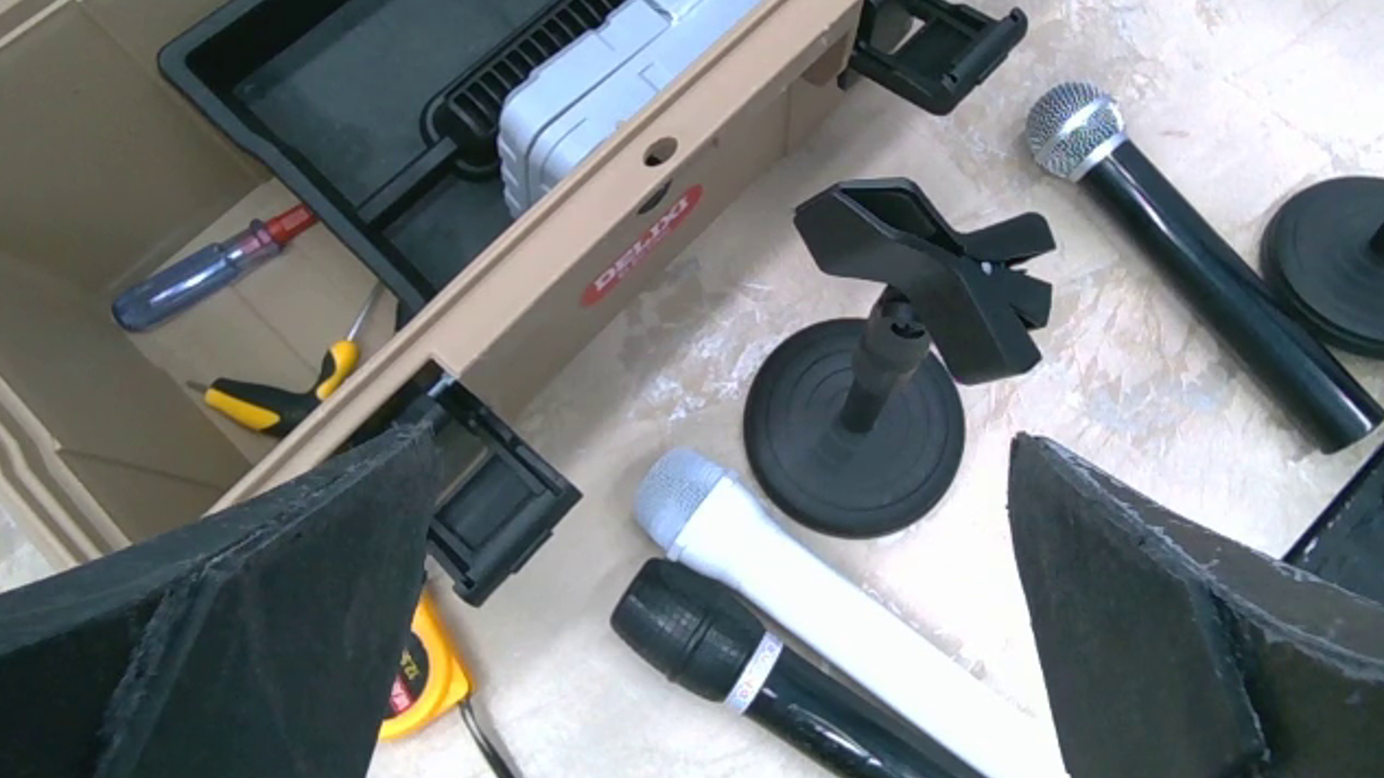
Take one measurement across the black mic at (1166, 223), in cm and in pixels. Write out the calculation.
Actual size ≈ 22.9 cm
Edge pixels: (1042, 97), (1370, 430)
Size in pixels = √((1370 − 1042)² + (430 − 97)²) = 467 px
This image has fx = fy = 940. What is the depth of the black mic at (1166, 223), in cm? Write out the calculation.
Distance from the camera = focal length × actual size / size in pixels = 940 × 22.9 / 467 = 46.1 cm
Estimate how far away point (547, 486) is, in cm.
32.1
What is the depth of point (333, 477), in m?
0.12
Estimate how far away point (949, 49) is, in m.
0.39
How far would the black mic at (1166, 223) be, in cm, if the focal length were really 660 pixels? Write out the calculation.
Distance from the camera = focal length × actual size / size in pixels = 660 × 22.9 / 467 = 32.4 cm
